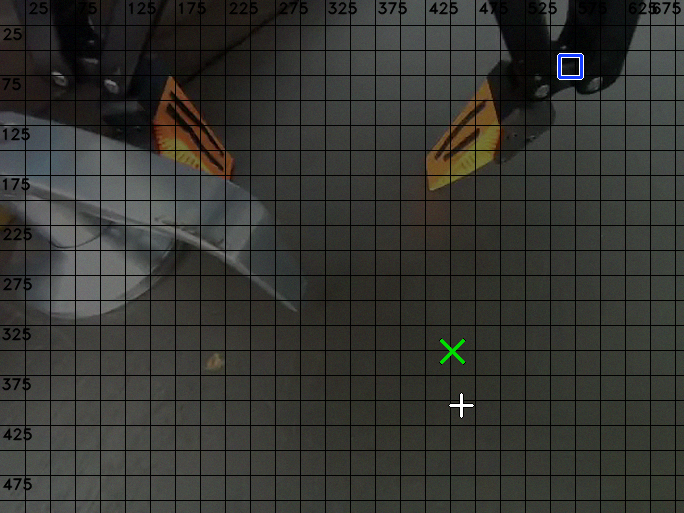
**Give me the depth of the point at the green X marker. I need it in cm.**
13.3

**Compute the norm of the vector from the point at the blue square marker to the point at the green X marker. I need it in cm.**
13.3

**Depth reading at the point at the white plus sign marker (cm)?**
12.3

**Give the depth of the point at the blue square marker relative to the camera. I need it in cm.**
9.4

